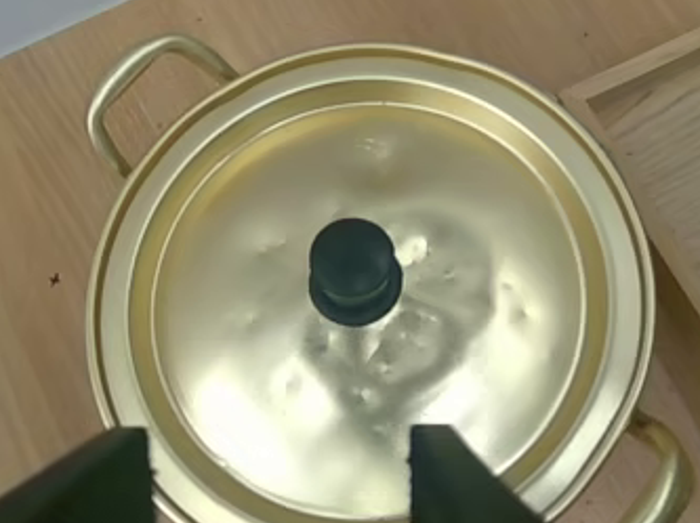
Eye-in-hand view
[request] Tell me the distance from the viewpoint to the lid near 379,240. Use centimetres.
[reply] It's roughly 22.1 centimetres from the lens.
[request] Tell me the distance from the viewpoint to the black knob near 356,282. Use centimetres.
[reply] It's roughly 21.9 centimetres from the lens.
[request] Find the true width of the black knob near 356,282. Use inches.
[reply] Best guess: 1.0 inches.
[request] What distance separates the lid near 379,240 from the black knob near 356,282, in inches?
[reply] Estimated: 0.5 inches.
